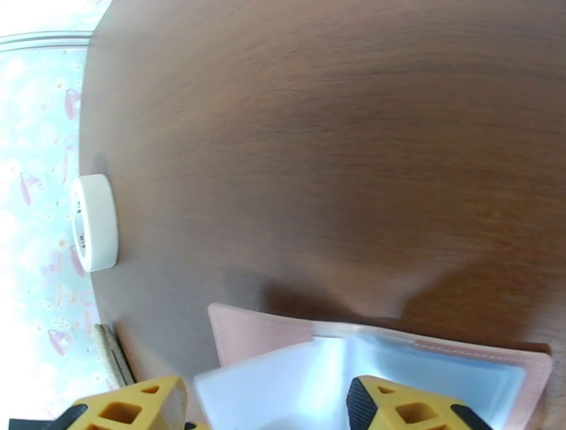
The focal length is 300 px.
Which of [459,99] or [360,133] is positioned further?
[360,133]

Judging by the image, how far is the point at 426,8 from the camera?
6.9 centimetres

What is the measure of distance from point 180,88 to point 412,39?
147mm

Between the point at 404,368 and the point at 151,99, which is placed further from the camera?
the point at 151,99

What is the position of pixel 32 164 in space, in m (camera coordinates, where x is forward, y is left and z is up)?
(0.388, 0.455, 0.130)

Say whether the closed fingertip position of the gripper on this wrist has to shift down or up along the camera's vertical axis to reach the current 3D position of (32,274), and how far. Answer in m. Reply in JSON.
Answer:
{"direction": "down", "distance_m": 0.027}

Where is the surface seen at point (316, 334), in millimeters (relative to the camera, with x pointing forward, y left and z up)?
(127, -17, -44)

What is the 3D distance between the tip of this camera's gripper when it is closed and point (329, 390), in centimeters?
3.4

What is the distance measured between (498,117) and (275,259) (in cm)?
11.1

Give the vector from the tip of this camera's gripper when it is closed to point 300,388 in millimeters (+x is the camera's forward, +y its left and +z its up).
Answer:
(19, -6, -13)

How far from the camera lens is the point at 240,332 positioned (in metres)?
0.167

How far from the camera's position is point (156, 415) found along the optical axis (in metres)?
0.061

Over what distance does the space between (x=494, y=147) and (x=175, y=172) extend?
178 millimetres

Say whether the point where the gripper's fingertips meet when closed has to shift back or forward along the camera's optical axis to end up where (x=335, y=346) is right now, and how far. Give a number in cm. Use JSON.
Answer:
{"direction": "forward", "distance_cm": 2.2}

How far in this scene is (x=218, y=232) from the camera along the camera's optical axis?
0.165 m

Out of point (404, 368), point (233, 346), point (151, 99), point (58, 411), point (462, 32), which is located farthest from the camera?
point (58, 411)

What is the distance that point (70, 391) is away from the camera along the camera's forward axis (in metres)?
0.454

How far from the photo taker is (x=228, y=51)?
13.6cm

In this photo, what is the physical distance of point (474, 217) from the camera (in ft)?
0.257

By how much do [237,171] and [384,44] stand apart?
0.304 ft

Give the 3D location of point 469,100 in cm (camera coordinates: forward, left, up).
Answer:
(7.1, -6.0, 4.2)

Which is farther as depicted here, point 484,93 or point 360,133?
point 360,133

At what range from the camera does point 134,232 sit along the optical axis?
9.99 inches

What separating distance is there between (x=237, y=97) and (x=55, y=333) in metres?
0.592

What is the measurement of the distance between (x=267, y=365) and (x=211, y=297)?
3.36 inches

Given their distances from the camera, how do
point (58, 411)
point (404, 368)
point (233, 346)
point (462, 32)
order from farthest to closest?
1. point (58, 411)
2. point (233, 346)
3. point (404, 368)
4. point (462, 32)

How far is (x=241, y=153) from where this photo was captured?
0.141 meters
